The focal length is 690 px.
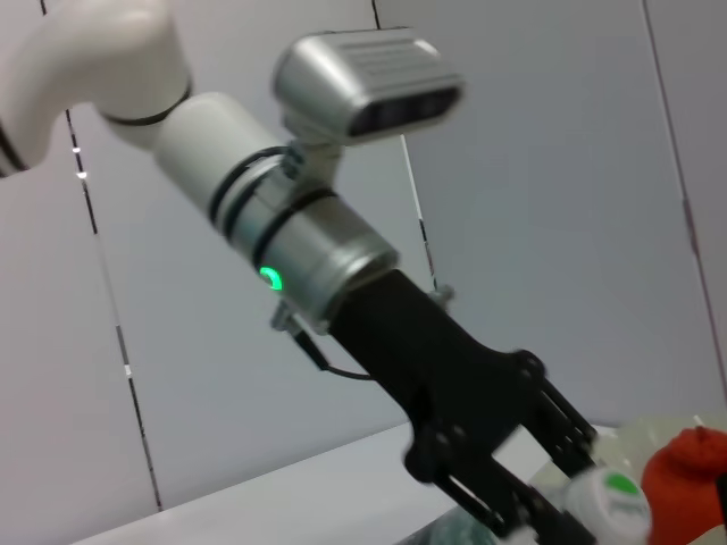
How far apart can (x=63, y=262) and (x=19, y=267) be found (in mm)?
43

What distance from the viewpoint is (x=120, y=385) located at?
0.795 meters

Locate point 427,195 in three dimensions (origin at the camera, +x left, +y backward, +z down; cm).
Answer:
(-7.6, -92.1, -10.5)

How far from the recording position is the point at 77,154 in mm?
787

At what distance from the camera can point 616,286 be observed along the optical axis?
0.668 metres

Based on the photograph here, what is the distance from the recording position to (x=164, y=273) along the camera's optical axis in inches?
32.21

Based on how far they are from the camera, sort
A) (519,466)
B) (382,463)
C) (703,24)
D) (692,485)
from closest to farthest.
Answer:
(692,485)
(703,24)
(519,466)
(382,463)

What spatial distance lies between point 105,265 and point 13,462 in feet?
0.762

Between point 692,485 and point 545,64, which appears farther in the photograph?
point 545,64

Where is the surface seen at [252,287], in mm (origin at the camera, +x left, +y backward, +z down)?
(147, -856, 17)

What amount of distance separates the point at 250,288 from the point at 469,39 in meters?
0.392

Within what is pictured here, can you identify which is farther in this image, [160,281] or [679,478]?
[160,281]

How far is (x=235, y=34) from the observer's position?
0.858 metres

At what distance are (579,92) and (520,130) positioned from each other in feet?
0.298

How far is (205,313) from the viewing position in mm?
834

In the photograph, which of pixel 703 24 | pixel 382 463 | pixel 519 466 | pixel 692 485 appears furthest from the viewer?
pixel 382 463

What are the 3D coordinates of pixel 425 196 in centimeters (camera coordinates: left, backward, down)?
(-7.4, -92.7, -10.4)

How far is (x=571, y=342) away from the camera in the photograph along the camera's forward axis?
74.1 cm

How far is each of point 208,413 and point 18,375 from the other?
0.210 m

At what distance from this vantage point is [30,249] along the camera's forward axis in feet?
2.508

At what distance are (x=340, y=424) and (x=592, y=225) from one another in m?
0.415

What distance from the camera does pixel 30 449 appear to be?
2.468ft
